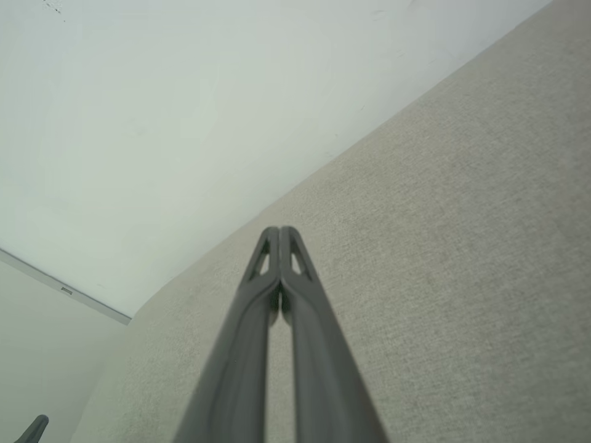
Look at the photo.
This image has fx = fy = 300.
Question: Tell me the distance from the viewpoint to the surface at (x=81, y=32).
[A] 10.4 in
[B] 41.4 in
[C] 20.7 in
Answer: [C] 20.7 in

Question: In terms of distance to the camera, which is greater: the surface at (x=204, y=43) or the surface at (x=567, y=115)?
[A] the surface at (x=204, y=43)
[B] the surface at (x=567, y=115)
Answer: [A] the surface at (x=204, y=43)

Question: quick q: the surface at (x=334, y=141) under 50 in from the cam?
[A] Yes
[B] No
Answer: [A] Yes

Question: What depth does the camera see the surface at (x=534, y=121) at?
[A] 9.6 in
[B] 14.6 in
[C] 22.2 in
Answer: [A] 9.6 in

Question: Guess how far the surface at (x=384, y=58) is from the lens.
[A] 8.2 in
[B] 13.2 in
[C] 5.1 in
[D] 21.2 in
Answer: [D] 21.2 in

Question: Let me know the depth of the surface at (x=428, y=152).
[A] 6.9 in
[B] 2.2 in
[C] 12.2 in
[D] 3.9 in
Answer: [C] 12.2 in

